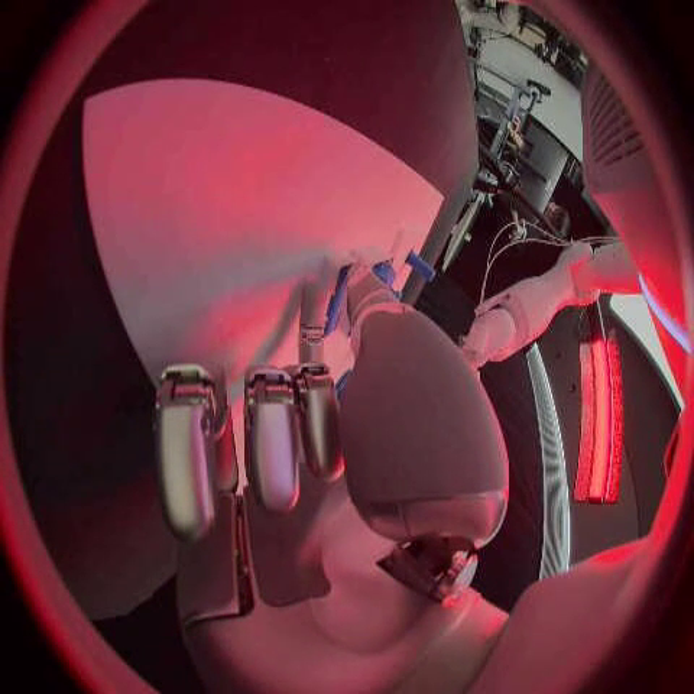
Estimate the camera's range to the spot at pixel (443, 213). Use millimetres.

Approximately 336 millimetres.

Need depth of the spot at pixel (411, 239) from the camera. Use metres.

0.25 metres from the camera.

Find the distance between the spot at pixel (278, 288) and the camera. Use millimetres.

It's 105 millimetres away.

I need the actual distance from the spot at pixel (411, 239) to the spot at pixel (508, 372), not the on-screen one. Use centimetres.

It comes to 202 centimetres.

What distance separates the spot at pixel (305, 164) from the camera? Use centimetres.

7 centimetres or so.

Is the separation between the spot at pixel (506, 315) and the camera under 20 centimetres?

no

